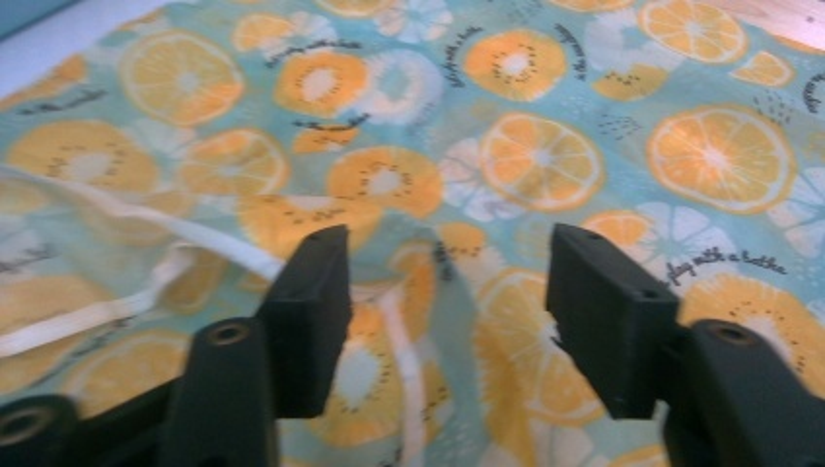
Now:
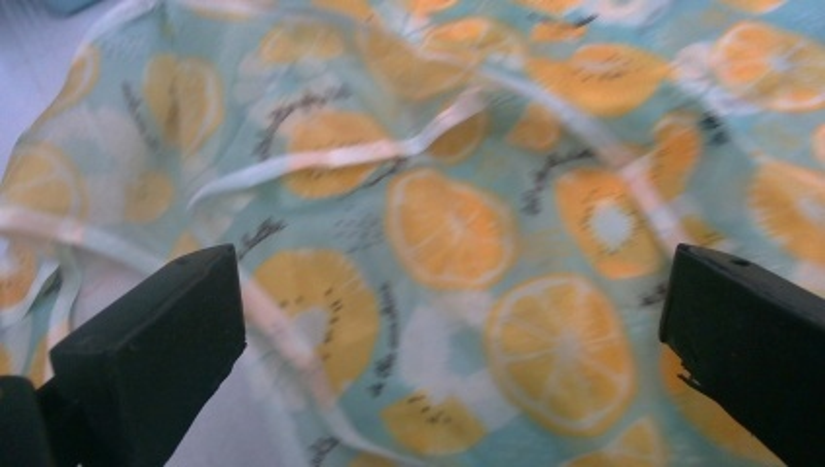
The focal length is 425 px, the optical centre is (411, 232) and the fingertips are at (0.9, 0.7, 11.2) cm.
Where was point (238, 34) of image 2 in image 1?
out of view
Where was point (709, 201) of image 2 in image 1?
[444, 346]
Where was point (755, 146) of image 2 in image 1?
[502, 266]
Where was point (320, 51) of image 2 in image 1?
[16, 205]
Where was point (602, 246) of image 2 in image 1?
[343, 403]
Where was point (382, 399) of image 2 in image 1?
out of view
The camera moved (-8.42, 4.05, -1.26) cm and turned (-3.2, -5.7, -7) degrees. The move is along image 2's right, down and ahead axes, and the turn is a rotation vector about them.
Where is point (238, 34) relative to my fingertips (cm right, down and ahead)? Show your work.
Match in image 1: out of view, so can't triangulate
Estimated depth ≈ 17.7 cm
Right of the camera ≈ -7.3 cm
Down from the camera ≈ -8.4 cm
Offset = (right, down, depth) - fingertips = (-7.3, -8.4, 17.7) - (0.9, 0.7, 11.2) = (-8.2, -9.1, 6.5) cm
Between the fingers? no
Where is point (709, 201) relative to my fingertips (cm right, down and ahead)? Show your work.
Match in image 1: (444, 346)
Lens distortion: small
Without the rotation = (444, 346) rotated by (3.2, 5.7, 7) degrees = (473, 328)
Parallax in x = 473 - 709 = -236 px
Pixels from centre = 473 - 411 = 62 px
Depth = (focal length * move right - pixels from centre * move ahead) / parallax = (425 * (-8.42) - 62 * (-1.26)) / (-236) = (-3578.5 - (-78.12)) / (-236) = -3500.38 / (-236) = 14.8 cm
Right of the camera = (x - centre x) * depth / focal length = (709 - 411) * 14.8 / 425 = 10.4 cm
Down from the camera = (y - centre y) * depth / focal length = (201 - 232) * 14.8 / 425 = -1.1 cm
Offset = (right, down, depth) - fingertips = (10.4, -1.1, 14.8) - (0.9, 0.7, 11.2) = (9.5, -1.8, 3.6) cm
Between the fingers? no
